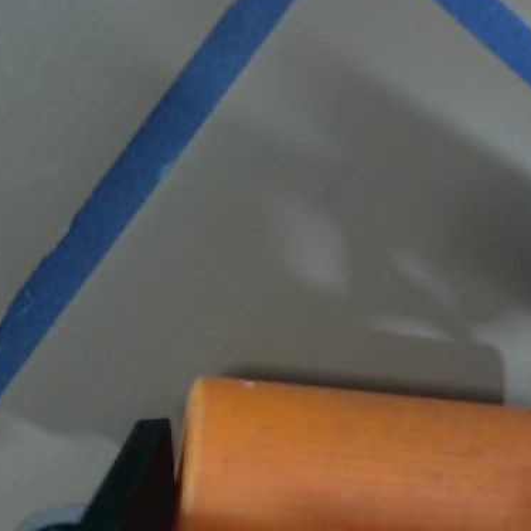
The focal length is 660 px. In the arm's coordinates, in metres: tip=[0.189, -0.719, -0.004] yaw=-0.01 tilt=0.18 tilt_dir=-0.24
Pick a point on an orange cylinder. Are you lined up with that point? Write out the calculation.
Orange cylinder: pixel (374, 455)
Spot straight below the gripper: (373, 429)
Gap right in the image ≈ -0.006 m
Gap up in the image ≈ 0.010 m (measured parallel to the ground, though from here the point appears below the landing spot)
Image right, in the arm's axes = (cos(yaw), sin(yaw)) = (cos(-0.01), sin(-0.01)) = (1.000, -0.010)
Image up, in the arm's axes = (-sin(yaw), cos(yaw)) = (0.010, 1.000)
Move = gap right × image right + gap up × image up = -0.006 × (1.000, -0.010) + 0.010 × (0.010, 1.000) = (-0.006, 0.010) m
New position = tip + move = (0.189, -0.719) + (-0.006, 0.010) = (0.183, -0.709) m
Length of the move = √((-0.006)² + 0.010²) = 0.012 m
Lined up (within 0.02 m)? 0.012 < 0.02, so yes
